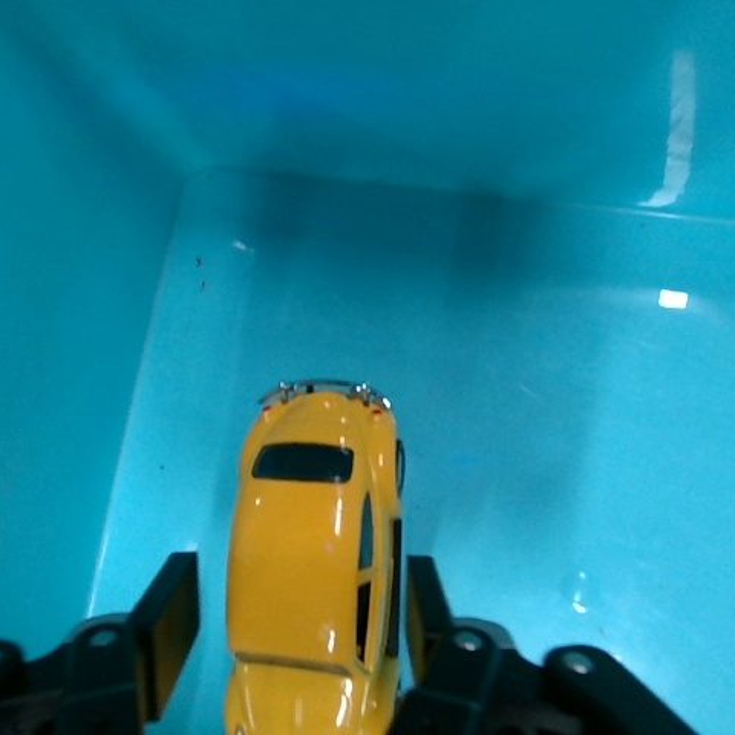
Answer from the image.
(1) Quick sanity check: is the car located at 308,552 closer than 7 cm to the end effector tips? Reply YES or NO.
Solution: YES
